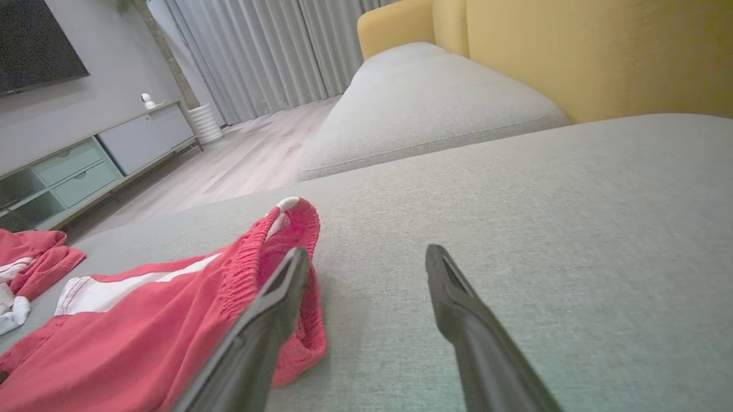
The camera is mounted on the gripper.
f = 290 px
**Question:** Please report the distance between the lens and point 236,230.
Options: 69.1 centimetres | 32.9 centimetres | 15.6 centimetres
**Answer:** 32.9 centimetres

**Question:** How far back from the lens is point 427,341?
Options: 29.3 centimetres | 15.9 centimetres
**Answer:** 15.9 centimetres

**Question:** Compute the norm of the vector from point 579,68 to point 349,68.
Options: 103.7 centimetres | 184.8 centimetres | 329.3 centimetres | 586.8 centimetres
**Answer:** 329.3 centimetres

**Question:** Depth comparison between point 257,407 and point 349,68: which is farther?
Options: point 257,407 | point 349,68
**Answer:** point 349,68

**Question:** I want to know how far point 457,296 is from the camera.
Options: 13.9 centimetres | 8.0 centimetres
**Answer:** 8.0 centimetres

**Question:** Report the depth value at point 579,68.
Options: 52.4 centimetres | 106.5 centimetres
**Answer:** 52.4 centimetres

